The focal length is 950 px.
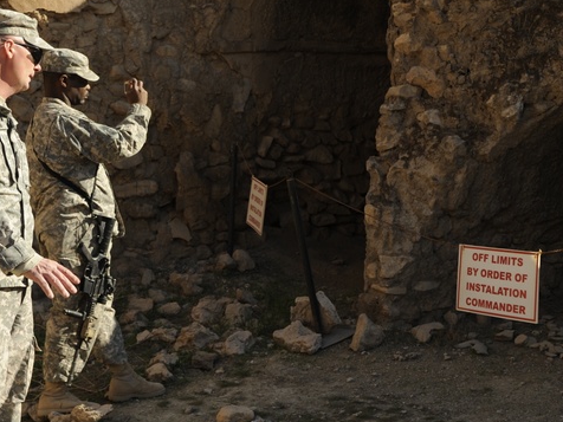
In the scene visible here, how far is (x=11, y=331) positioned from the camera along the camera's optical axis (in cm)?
339

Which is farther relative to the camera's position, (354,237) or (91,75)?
(354,237)

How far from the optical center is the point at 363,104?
27.8ft

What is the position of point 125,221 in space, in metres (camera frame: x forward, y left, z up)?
(7.47, 1.24, -0.08)

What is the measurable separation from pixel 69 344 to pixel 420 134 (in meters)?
2.61

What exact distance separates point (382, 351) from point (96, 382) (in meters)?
1.77

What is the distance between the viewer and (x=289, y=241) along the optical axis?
7930 mm

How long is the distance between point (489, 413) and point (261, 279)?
8.50 feet

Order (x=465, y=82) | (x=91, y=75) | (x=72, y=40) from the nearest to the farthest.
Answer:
(x=91, y=75) < (x=465, y=82) < (x=72, y=40)

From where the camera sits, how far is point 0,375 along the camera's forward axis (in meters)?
3.27

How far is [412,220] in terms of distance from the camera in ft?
20.1

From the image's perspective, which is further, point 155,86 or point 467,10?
point 155,86

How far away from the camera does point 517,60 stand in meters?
5.83

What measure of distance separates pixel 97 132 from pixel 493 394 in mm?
2574

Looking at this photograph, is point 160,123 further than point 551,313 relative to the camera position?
Yes

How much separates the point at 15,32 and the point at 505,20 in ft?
11.3

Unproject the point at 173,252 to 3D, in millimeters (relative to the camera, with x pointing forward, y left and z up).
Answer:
(7582, 872, -333)

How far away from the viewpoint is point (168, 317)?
6.64m

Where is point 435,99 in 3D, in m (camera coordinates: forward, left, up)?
(6.10, -0.98, 0.71)

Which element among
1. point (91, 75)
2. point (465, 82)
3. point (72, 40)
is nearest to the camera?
point (91, 75)

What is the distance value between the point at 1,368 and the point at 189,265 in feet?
13.8

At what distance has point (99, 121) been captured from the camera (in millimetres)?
7340

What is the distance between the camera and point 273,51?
801 cm
